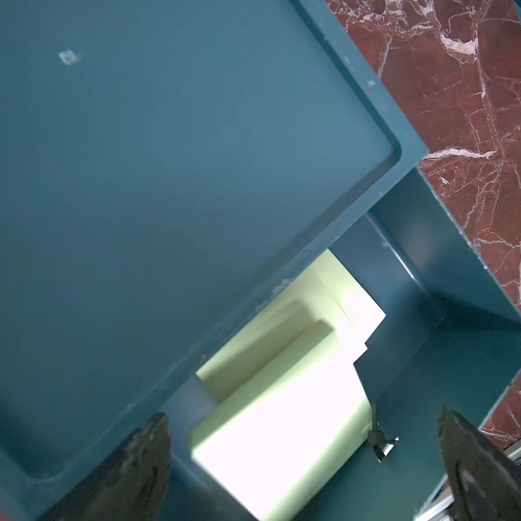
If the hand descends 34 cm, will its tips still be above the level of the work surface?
No.
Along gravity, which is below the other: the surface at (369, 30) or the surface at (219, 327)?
The surface at (369, 30).
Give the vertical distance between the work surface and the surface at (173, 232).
22.3 cm.
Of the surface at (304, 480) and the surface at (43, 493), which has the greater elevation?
The surface at (43, 493).
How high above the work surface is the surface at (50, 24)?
22.3 cm.
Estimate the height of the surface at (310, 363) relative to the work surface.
18.6 cm.
